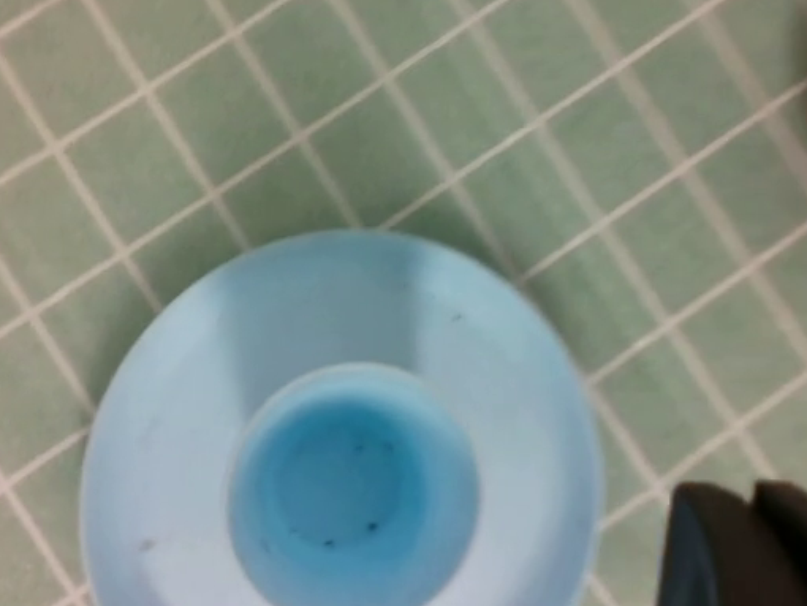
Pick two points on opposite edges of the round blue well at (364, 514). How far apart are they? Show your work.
True size ≈ 9.8 cm
Endpoints: (269, 402), (433, 595)
Size in pixels = √((433 - 269)² + (595 - 402)²) = 253 px
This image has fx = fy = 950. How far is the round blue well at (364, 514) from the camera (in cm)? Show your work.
Distance = focal length × true size / size in pixels = 950 × 9.8 / 253 = 36.8 cm
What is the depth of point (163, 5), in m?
0.397
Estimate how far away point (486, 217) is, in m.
0.398
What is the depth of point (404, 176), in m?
0.397
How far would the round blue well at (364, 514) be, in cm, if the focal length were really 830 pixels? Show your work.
Distance = focal length × true size / size in pixels = 830 × 9.8 / 253 = 32.2 cm
